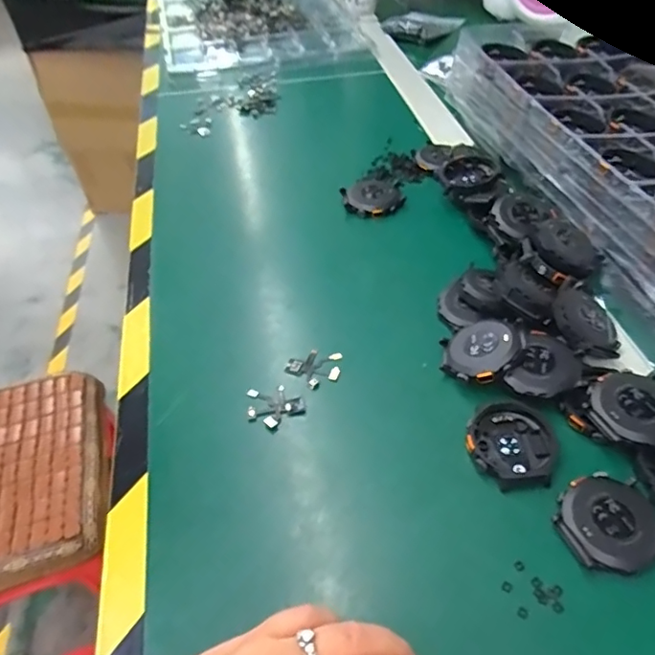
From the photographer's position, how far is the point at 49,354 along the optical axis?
1483 mm

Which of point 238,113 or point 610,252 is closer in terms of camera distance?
point 610,252

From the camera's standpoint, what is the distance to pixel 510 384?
12.96 inches

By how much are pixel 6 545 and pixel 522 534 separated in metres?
0.592

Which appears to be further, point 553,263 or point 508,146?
point 508,146

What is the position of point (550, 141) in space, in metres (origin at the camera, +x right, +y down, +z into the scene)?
(0.189, -0.158, 0.454)

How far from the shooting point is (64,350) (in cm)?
148.8

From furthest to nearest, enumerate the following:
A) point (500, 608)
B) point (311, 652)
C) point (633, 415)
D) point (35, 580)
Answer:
point (35, 580), point (633, 415), point (500, 608), point (311, 652)

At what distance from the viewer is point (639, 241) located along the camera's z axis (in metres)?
0.375

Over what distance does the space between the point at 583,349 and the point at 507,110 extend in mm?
277

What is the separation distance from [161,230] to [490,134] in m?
0.333

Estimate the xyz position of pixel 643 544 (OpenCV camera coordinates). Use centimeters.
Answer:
(15.8, 10.8, 26.2)

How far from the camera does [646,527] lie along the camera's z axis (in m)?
0.266

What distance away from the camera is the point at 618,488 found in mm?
282

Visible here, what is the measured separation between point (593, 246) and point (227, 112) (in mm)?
451

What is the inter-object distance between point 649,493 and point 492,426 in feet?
0.291

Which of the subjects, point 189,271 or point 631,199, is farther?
point 189,271

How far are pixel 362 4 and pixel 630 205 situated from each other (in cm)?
66.3

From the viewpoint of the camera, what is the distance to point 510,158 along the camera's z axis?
506mm

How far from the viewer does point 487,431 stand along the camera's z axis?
0.320 meters

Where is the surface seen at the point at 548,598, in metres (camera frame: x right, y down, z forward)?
(0.107, 0.131, 0.255)

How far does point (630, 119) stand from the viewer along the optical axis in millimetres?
474

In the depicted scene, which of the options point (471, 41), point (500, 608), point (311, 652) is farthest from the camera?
point (471, 41)
